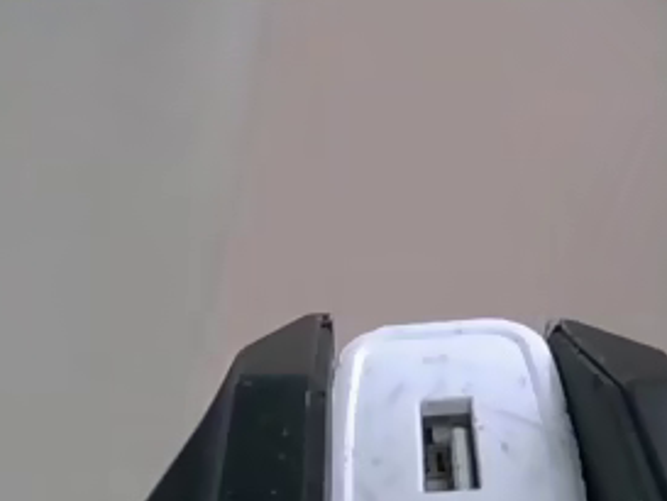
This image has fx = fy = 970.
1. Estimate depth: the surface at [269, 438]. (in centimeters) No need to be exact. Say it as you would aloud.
seven centimetres
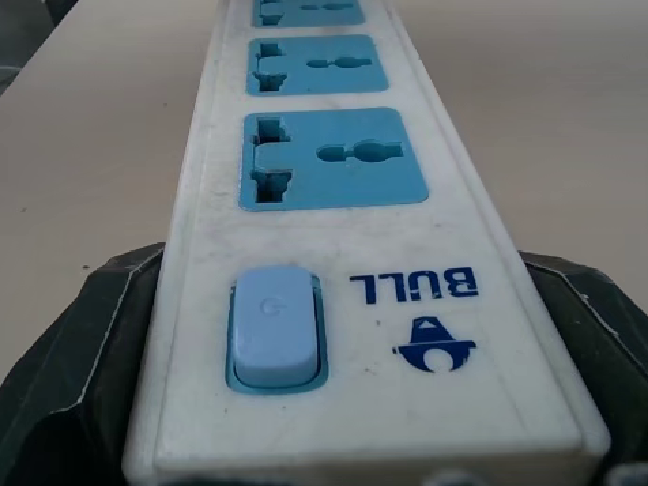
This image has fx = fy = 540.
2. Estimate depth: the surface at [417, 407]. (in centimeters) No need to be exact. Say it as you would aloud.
six centimetres
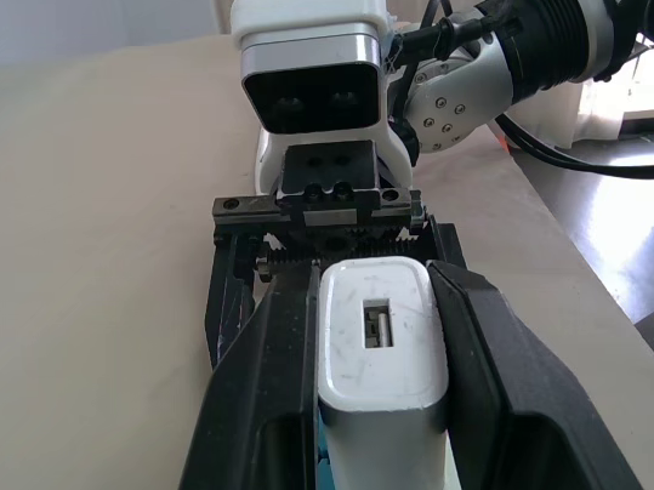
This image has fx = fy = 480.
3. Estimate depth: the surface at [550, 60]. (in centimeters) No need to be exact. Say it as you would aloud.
twenty-three centimetres
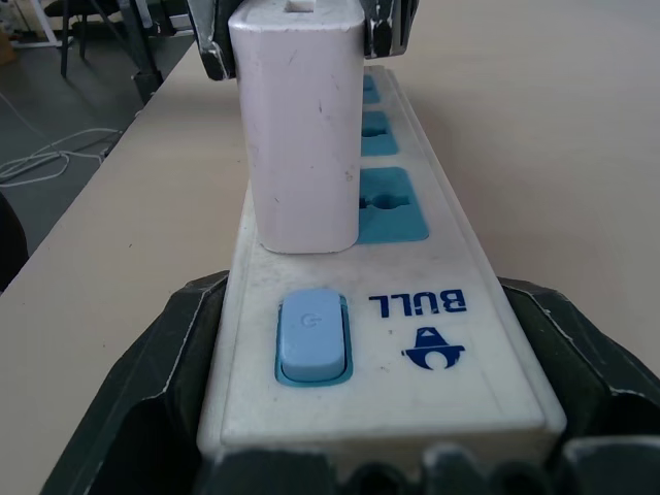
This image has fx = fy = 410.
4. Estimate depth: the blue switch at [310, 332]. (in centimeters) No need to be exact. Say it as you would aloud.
seven centimetres
